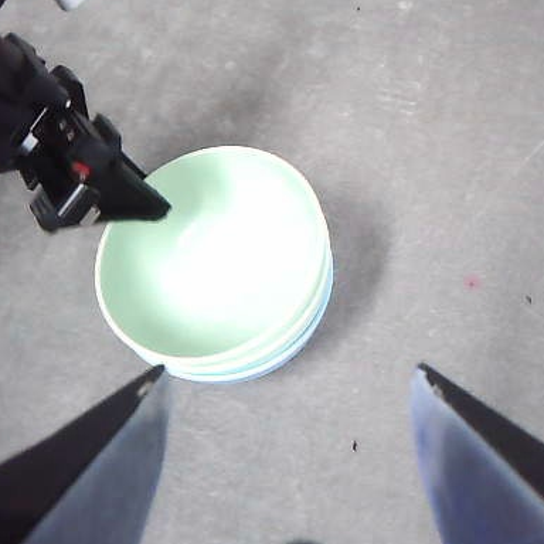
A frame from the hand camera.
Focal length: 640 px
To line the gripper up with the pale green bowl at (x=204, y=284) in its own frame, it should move 0.056 m left and 0.091 m down.
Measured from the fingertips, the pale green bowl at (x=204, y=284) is 0.279 m away.
